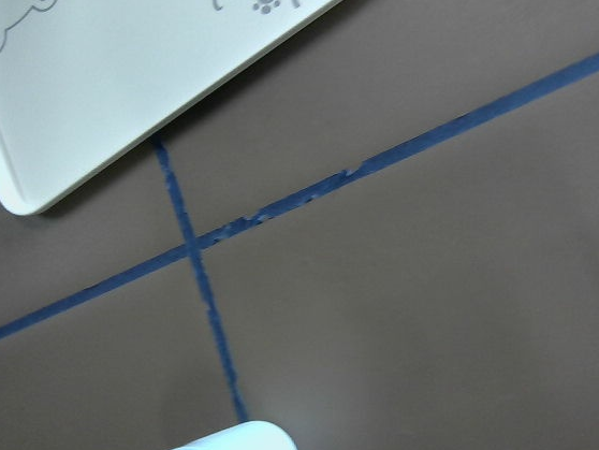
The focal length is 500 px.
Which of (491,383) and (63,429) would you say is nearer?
(491,383)

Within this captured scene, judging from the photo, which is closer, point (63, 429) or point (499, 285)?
point (499, 285)

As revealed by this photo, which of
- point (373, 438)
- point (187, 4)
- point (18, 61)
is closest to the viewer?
point (373, 438)

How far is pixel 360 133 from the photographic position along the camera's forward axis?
32.4 centimetres

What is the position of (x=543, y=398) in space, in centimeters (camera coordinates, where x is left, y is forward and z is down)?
(-13.9, 27.6, 9.9)

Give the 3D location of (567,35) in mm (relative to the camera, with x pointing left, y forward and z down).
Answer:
(-155, 284, -109)

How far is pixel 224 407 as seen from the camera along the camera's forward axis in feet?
1.138

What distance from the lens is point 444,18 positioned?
31.0cm

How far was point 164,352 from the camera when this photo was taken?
1.206 ft

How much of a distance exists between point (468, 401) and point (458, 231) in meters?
0.101

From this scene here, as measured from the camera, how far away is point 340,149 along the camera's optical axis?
1.078 ft

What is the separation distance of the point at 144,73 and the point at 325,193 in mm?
175

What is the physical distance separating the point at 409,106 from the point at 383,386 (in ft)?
0.581

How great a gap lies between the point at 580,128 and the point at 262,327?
0.232 m

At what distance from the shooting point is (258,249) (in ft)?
1.134

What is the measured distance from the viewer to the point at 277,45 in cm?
35.0

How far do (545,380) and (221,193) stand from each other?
0.240m

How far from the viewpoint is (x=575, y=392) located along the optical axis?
27.0 cm

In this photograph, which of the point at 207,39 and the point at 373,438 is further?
the point at 207,39

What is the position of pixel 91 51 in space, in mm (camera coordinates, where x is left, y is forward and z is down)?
(167, 408, -140)

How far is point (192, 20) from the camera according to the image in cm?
37.5

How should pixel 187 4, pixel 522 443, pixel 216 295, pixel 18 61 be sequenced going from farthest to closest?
pixel 18 61, pixel 187 4, pixel 216 295, pixel 522 443

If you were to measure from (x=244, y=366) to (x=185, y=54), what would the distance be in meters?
0.232
